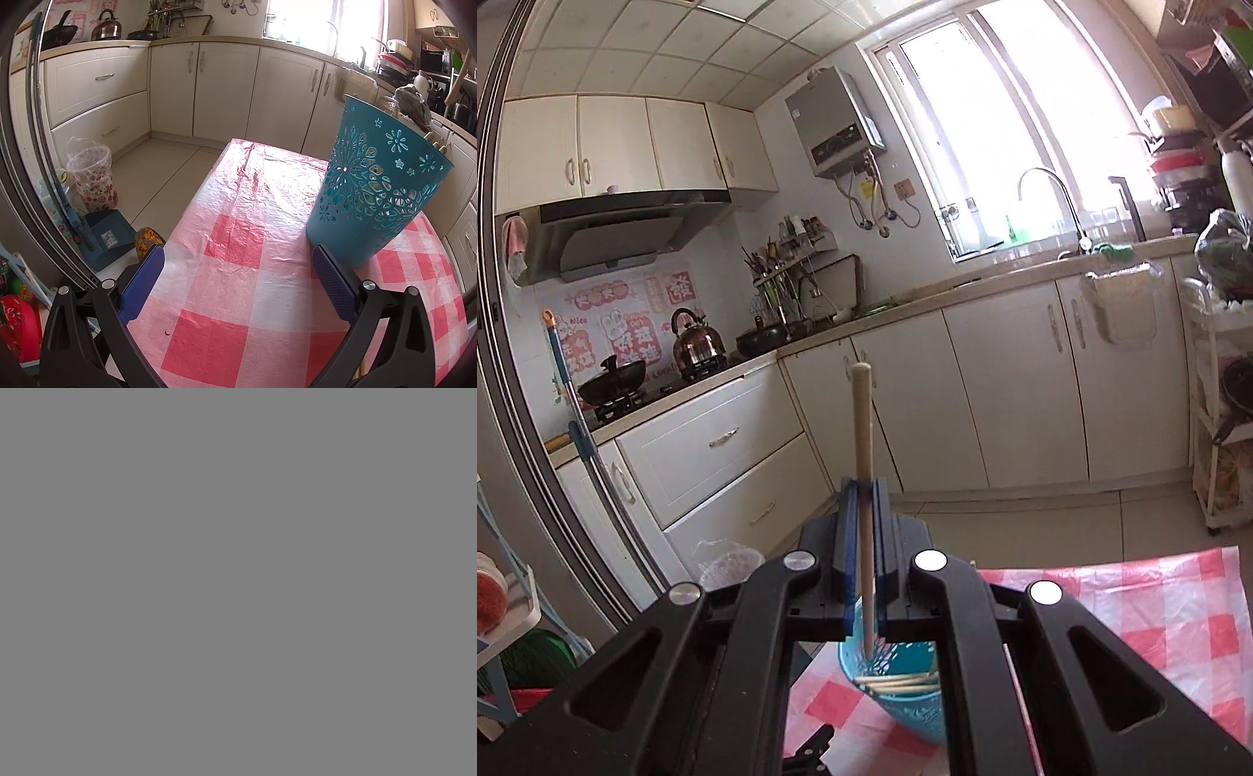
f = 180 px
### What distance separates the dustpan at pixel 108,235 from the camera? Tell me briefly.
Close to 595 mm.

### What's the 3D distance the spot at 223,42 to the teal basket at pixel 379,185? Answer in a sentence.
The distance is about 1129 mm.

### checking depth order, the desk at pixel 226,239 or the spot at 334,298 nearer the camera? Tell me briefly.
The spot at 334,298, it seems.

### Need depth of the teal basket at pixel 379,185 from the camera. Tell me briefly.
Depth: 108 mm.

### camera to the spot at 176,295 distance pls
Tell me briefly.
About 128 mm from the camera.

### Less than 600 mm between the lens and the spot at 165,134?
no

